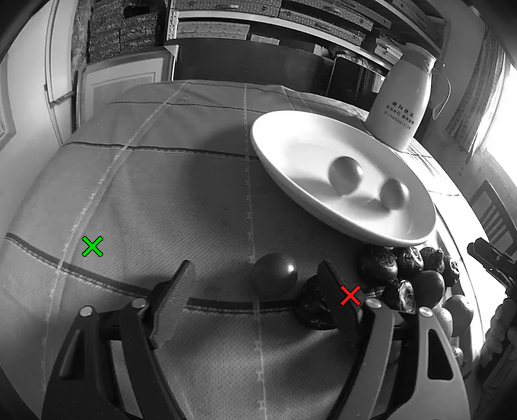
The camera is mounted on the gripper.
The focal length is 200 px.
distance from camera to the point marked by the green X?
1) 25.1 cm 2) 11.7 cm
2)

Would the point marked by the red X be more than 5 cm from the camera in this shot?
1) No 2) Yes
2)

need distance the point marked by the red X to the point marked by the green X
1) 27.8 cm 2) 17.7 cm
2)

